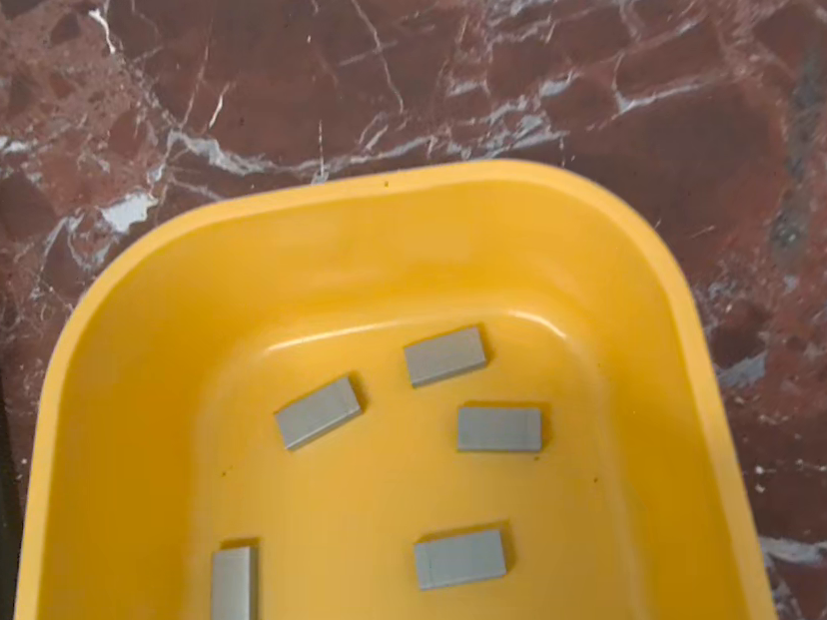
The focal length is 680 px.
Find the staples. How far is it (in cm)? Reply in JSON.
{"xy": [459, 557], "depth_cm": 20.4}
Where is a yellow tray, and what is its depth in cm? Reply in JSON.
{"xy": [360, 200], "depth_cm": 18.6}
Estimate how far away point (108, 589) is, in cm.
17.8
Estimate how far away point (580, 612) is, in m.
0.20
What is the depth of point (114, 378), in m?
0.19
